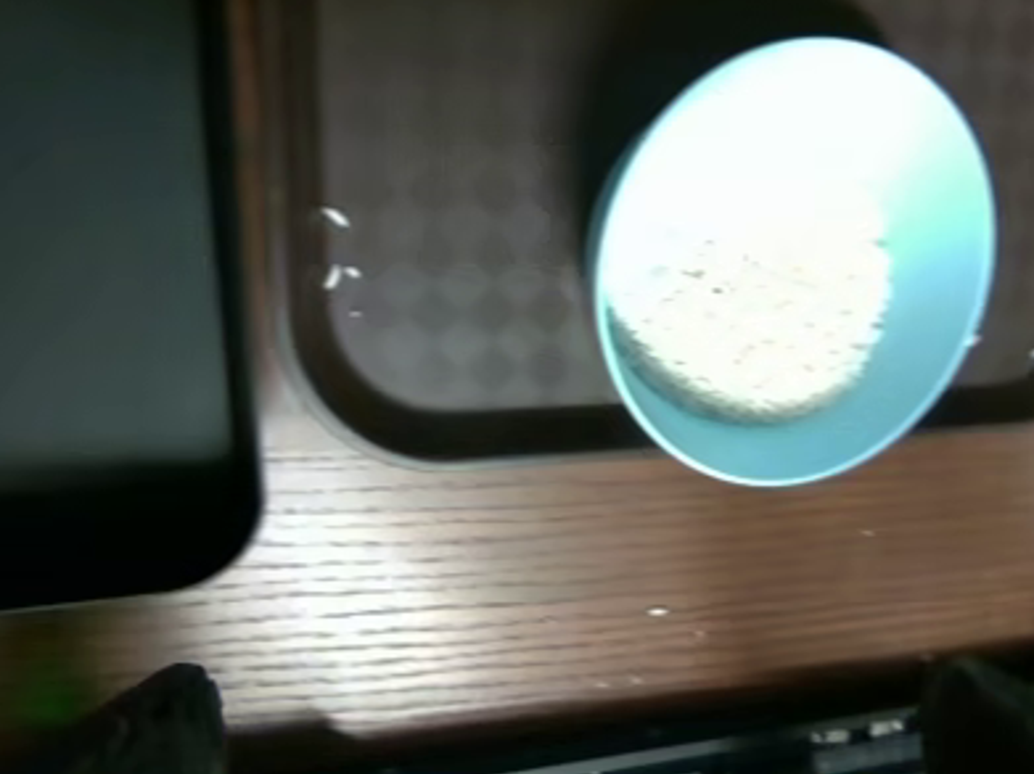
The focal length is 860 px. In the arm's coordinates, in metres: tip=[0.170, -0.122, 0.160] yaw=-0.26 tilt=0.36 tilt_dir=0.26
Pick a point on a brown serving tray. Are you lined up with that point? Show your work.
Brown serving tray: pixel (482, 48)
Going straight down, the gripper lands at: (385, 360)
Offset right in the picture ≈ 0.029 m
Offset up in the picture ≈ 0.086 m
Picture right, in the arm's axes = (cos(yaw), sin(yaw)) = (cos(-0.26), sin(-0.26)) = (0.966, -0.257)
Picture up, in the arm's axes = (-sin(yaw), cos(yaw)) = (0.257, 0.966)
Move = offset right · picture right + offset up · picture up = 0.029 · (0.966, -0.257) + 0.086 · (0.257, 0.966) = (0.050, 0.076) m
New position = tip + move = (0.170, -0.122) + (0.050, 0.076) = (0.220, -0.046) m
Length of the move = √(0.050² + 0.076²) = 0.091 m
Lined up (within 0.02 m)? 0.091 ≥ 0.02, so no
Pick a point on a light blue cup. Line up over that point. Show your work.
Light blue cup: pixel (815, 112)
Going straight down, the gripper lands at: (385, 360)
Offset right in the picture ≈ 0.125 m
Offset up in the picture ≈ 0.071 m
Picture right, in the arm's axes = (cos(yaw), sin(yaw)) = (cos(-0.26), sin(-0.26)) = (0.966, -0.257)
Picture up, in the arm's axes = (-sin(yaw), cos(yaw)) = (0.257, 0.966)
Move = offset right · picture right + offset up · picture up = 0.125 · (0.966, -0.257) + 0.071 · (0.257, 0.966) = (0.139, 0.036) m
New position = tip + move = (0.170, -0.122) + (0.139, 0.036) = (0.309, -0.086) m
Length of the move = √(0.139² + 0.036²) = 0.144 m
Lined up before the move (within 0.02 m)? 0.144 ≥ 0.02, so no
